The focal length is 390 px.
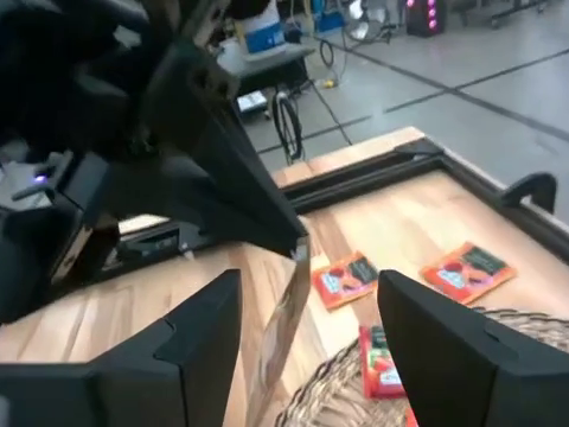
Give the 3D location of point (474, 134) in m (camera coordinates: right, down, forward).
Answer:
(1.153, -0.478, 2.363)

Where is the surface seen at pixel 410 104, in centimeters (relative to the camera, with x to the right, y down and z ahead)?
(95.7, -82.4, 295.4)

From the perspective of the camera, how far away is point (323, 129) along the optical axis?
291.3 cm

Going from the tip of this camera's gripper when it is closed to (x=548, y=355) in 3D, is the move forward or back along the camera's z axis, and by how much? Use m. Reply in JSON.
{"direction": "back", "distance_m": 0.048}

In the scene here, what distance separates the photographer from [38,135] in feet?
0.43

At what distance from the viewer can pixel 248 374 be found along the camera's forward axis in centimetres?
39.2

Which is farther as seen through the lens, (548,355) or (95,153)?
(95,153)

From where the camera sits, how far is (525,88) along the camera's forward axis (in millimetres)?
2700

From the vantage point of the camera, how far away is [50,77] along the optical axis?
0.12 metres

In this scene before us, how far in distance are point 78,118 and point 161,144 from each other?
29 mm

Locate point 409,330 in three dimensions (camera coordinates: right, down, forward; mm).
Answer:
(28, 26, 87)

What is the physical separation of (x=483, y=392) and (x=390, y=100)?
10.727 feet

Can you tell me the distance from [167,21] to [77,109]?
4.4cm

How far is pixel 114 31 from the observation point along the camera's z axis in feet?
0.44

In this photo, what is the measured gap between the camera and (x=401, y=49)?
414.5 cm

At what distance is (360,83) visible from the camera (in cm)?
356.3

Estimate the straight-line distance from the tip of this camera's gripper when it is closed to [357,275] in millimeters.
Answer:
367

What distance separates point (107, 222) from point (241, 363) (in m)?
0.30

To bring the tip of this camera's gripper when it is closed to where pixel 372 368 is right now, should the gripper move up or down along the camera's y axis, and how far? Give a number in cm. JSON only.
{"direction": "down", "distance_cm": 12.3}

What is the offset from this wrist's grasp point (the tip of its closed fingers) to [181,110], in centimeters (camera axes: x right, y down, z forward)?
(-4.4, -5.5, 2.6)

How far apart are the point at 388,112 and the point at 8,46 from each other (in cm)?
303.5

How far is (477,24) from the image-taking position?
4.17 m

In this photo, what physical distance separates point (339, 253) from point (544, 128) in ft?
7.55

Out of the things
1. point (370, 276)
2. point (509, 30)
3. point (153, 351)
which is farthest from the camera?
point (509, 30)

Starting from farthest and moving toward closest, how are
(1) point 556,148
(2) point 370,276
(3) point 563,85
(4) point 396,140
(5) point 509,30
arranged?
(5) point 509,30 → (3) point 563,85 → (1) point 556,148 → (4) point 396,140 → (2) point 370,276

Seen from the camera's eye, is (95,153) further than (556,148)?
No

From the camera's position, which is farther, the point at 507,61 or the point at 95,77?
the point at 507,61
